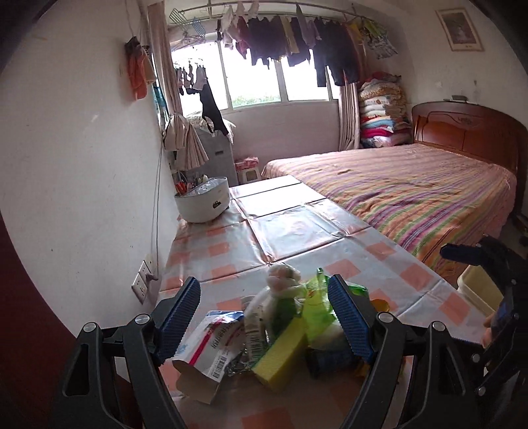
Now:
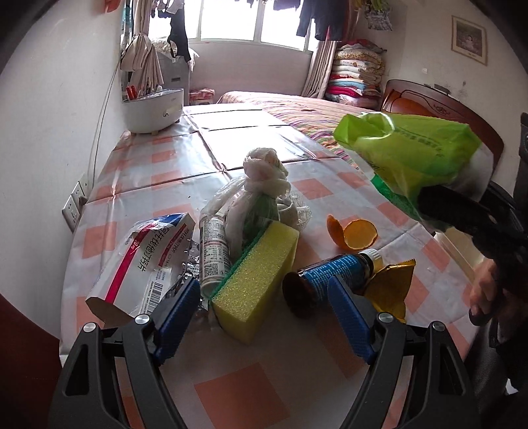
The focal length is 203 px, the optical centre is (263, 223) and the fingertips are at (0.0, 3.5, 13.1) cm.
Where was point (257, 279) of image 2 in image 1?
[280, 355]
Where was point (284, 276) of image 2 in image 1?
[304, 352]
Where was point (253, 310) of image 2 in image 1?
[274, 373]
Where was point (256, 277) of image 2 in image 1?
[279, 354]
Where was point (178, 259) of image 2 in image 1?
[239, 342]
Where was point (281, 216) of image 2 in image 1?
[298, 311]
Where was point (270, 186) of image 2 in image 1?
[286, 293]
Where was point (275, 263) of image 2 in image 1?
[291, 345]
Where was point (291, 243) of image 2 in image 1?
[302, 333]
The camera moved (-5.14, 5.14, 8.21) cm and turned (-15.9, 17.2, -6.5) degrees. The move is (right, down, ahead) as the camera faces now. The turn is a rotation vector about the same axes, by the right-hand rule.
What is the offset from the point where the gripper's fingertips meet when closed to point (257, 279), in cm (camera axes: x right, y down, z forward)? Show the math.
Match in image 1: (280, 355)
Lens distortion: large, but it mostly cancels out here
Corrected for the turn = (280, 355) rotated by (15.9, -17.2, 6.5) degrees = (209, 286)
Parallax in x = 209 − 257 = -48 px
Pixels from centre = 209 − 263 = -54 px
Depth = (focal length × move right − pixels from centre × move ahead) ÷ parallax = (203 × (-5.14) − (-54) × 8.21) ÷ (-48) = (-1043.42 − (-443.34)) ÷ (-48) = -600.08 ÷ (-48) = 12.5 cm
Right of the camera = (x − centre x) × depth ÷ focal length = (257 − 263) × 12.5 ÷ 203 = -0.4 cm
Down from the camera = (y − centre y) × depth ÷ focal length = (279 − 223) × 12.5 ÷ 203 = 3.4 cm
Offset = (right, down, depth) − fingertips = (-0.4, 3.4, 12.5) − (0.0, 3.5, 13.1) = (-0.4, -0.1, -0.6) cm
If I closed now, would that point be between the fingertips? yes
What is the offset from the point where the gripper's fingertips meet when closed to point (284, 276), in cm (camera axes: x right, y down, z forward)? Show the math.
Match in image 1: (304, 352)
Lens distortion: too large to triangulate
Depth by eye ≈ 15.6 cm
Right of the camera = (x − centre x) × depth ÷ focal length = (284 − 263) × 15.6 ÷ 203 = 1.6 cm
Down from the camera = (y − centre y) × depth ÷ focal length = (276 − 223) × 15.6 ÷ 203 = 4.1 cm
Offset = (right, down, depth) − fingertips = (1.6, 4.1, 15.6) − (0.0, 3.5, 13.1) = (1.6, 0.6, 2.5) cm
If I closed now, would that point be between the fingertips? no
